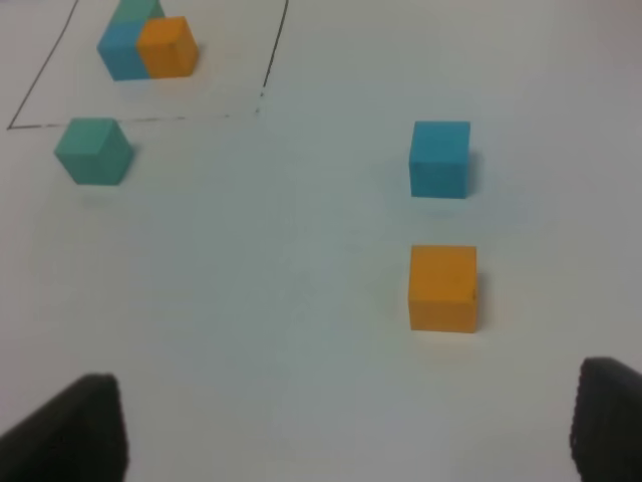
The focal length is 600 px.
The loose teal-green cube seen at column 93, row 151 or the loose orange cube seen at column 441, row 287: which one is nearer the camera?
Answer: It's the loose orange cube.
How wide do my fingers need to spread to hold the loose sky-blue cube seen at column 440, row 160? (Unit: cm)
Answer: Approximately 3.9 centimeters.
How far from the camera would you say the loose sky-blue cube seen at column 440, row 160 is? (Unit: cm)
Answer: That's 40.7 centimeters.
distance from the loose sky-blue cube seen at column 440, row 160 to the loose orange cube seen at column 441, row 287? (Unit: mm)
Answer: 99 millimeters or so.
